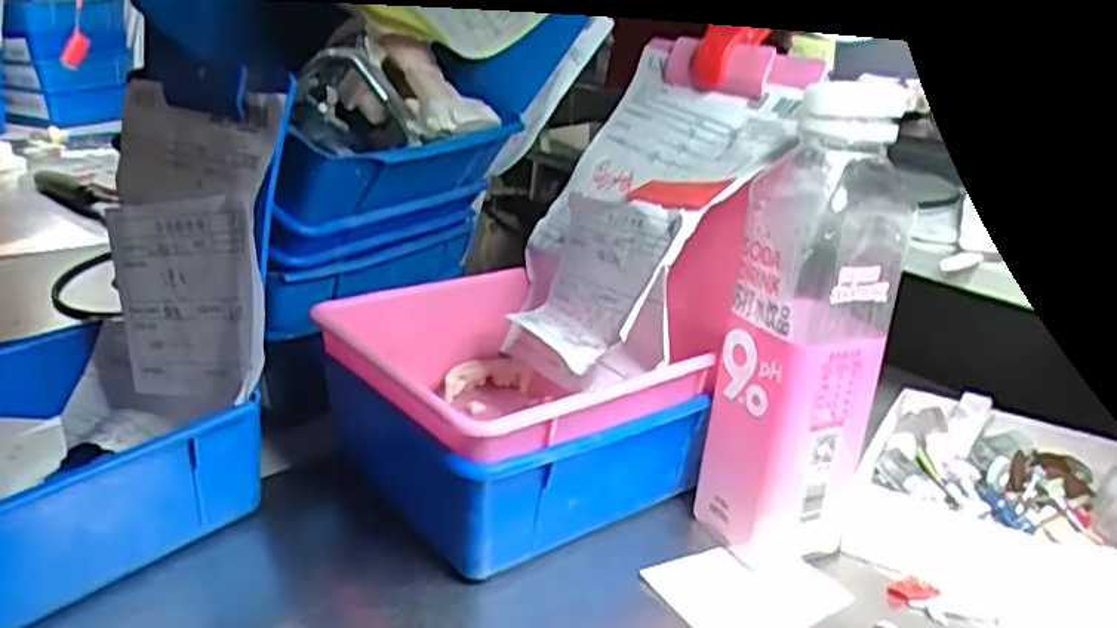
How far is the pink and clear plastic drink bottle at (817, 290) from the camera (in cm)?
38.0
